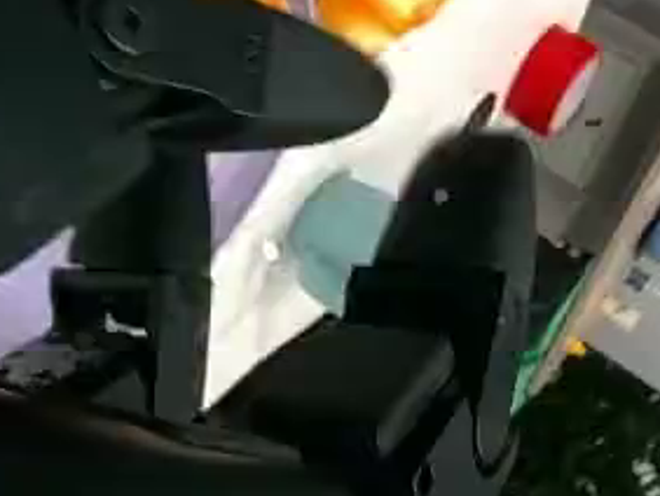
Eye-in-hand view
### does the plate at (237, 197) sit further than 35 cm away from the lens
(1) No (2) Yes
2

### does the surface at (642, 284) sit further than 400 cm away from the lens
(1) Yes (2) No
2

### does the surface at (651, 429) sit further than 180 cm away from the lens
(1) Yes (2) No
1

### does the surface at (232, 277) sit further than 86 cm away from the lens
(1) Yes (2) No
2

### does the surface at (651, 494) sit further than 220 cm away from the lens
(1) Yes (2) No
1

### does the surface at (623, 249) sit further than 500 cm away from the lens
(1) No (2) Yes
1

